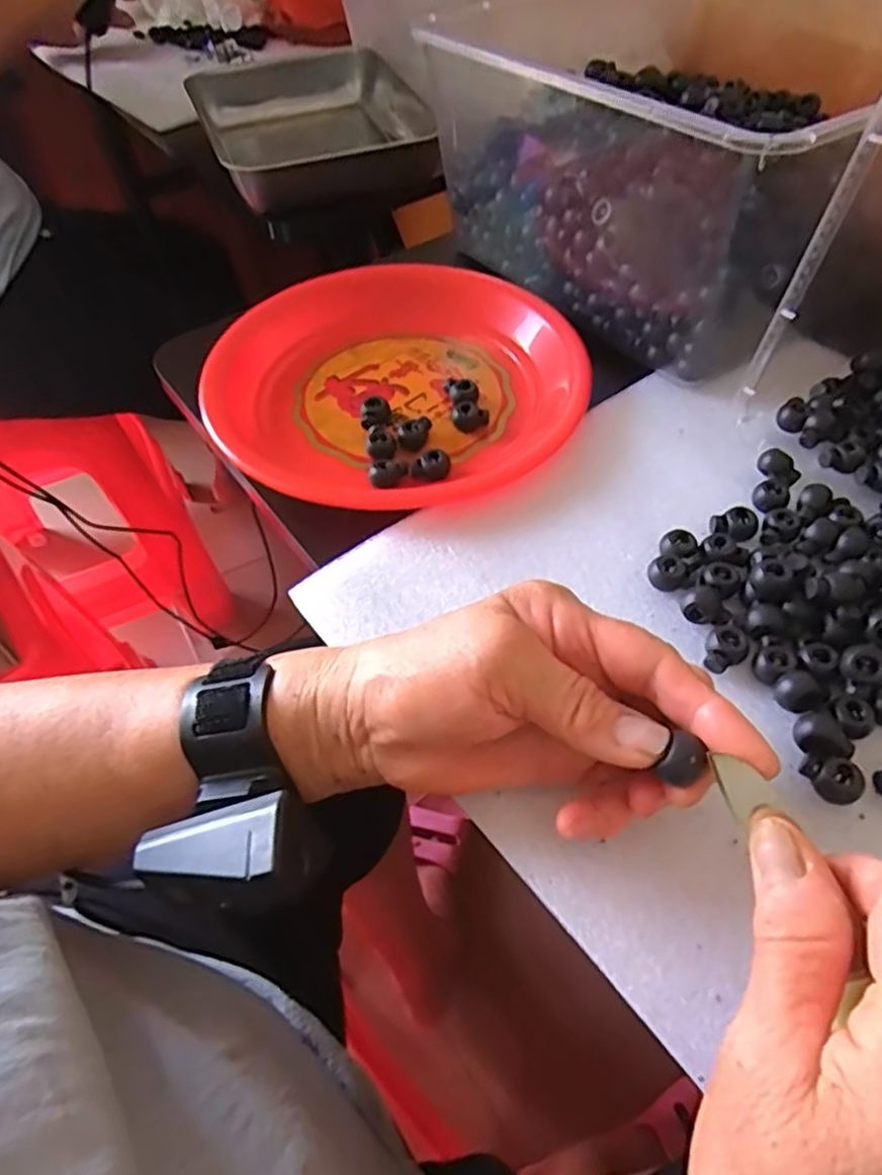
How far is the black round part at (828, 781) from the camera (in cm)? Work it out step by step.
Opposite edges: (800, 774), (863, 774)
Real span ≈ 2.4 cm
Apparent span = 863 - 800 = 63 px
Focal length ≈ 690 px
Distance from the camera = focal length * real span / apparent span = 690 * 2.4 / 63 = 26.3 cm
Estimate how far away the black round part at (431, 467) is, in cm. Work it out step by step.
Opposite edges: (411, 465), (451, 465)
Real span ≈ 2.3 cm
Apparent span = 451 - 411 = 40 px
Distance from the camera = focal length * real span / apparent span = 690 * 2.3 / 40 = 39.7 cm
